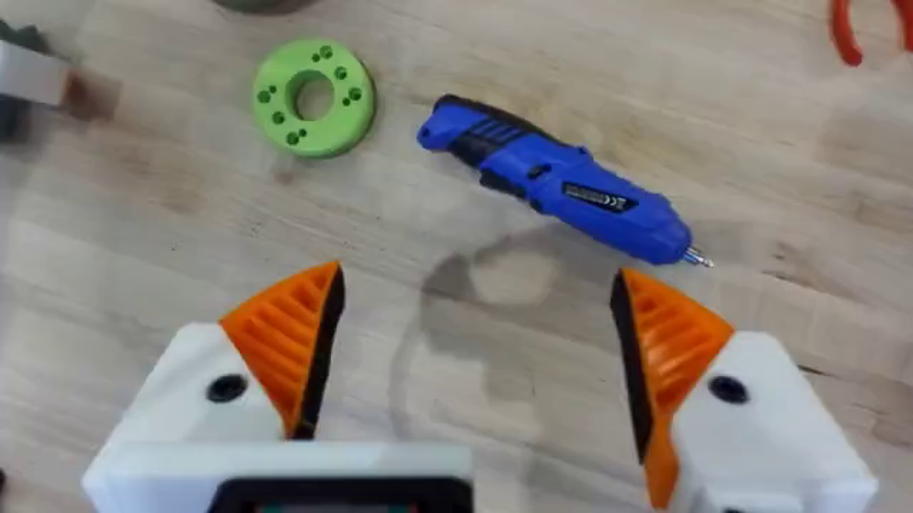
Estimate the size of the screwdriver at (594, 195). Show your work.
True size ≈ 19.8 cm
Edges: (430, 117), (691, 242)
Size in pixels = √((691 − 430)² + (242 − 117)²) = 289 px
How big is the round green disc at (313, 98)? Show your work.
True size ≈ 9.0 cm
Edges: (253, 104), (372, 93)
Size in pixels = √((372 − 253)² + (104 − 93)²) = 120 px
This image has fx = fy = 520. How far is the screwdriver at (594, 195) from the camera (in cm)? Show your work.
Depth = focal length × true size / size in pixels = 520 × 19.8 / 289 = 35.6 cm
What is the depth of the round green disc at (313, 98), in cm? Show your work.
Depth = focal length × true size / size in pixels = 520 × 9.0 / 120 = 39.0 cm
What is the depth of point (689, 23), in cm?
39.1
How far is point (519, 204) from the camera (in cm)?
39.7
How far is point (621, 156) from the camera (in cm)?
39.3
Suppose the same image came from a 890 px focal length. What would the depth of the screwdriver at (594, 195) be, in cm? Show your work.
Depth = focal length × true size / size in pixels = 890 × 19.8 / 289 = 61.0 cm
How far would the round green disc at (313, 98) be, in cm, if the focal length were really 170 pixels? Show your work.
Depth = focal length × true size / size in pixels = 170 × 9.0 / 120 = 12.8 cm
